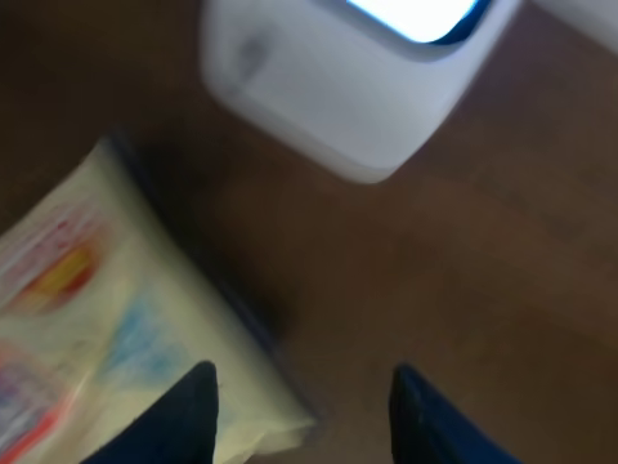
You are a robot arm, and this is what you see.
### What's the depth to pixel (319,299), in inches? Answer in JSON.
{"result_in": 7.3}

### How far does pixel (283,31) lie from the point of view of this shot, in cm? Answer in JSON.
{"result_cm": 13.7}

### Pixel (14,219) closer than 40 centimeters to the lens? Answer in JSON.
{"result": true}

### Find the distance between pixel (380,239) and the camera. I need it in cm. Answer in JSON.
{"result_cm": 19.3}

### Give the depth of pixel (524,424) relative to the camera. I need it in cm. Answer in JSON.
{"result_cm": 19.2}

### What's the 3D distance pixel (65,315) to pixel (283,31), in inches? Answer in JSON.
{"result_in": 5.4}

